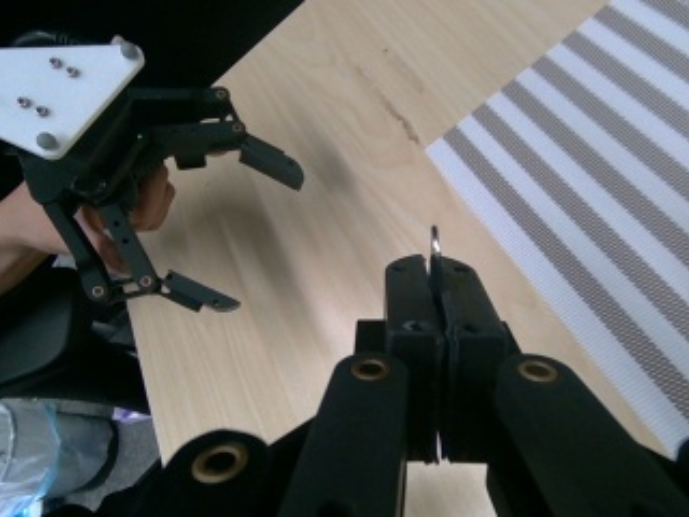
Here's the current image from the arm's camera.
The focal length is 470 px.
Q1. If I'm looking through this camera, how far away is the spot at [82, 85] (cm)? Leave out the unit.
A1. 21.2

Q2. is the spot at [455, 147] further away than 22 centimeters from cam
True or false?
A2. true

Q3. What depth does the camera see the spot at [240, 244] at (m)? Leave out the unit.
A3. 0.356

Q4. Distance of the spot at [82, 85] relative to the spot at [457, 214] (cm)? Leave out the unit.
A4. 19.8

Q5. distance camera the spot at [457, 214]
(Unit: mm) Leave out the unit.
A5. 274

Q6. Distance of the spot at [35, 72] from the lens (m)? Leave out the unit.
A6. 0.207

